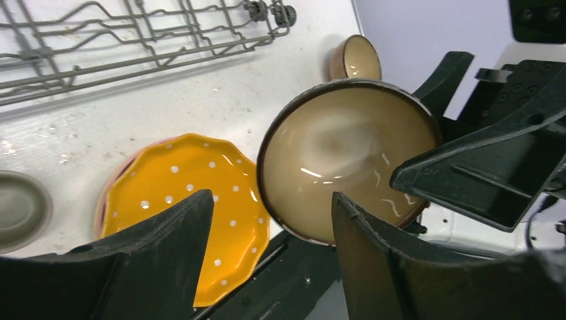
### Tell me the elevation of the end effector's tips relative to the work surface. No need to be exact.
Approximately 26 cm.

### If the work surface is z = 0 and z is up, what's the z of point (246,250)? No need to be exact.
Approximately 6 cm.

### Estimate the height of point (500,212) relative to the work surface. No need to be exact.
Approximately 33 cm.

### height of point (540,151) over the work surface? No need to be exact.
Approximately 35 cm.

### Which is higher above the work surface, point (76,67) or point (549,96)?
Point (549,96).

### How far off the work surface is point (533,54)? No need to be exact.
Approximately 34 cm.

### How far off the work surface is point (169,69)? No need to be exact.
Approximately 0 cm.

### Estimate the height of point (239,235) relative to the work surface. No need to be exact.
Approximately 5 cm.

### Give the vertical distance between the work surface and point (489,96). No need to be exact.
Approximately 32 cm.

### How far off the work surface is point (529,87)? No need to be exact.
Approximately 34 cm.

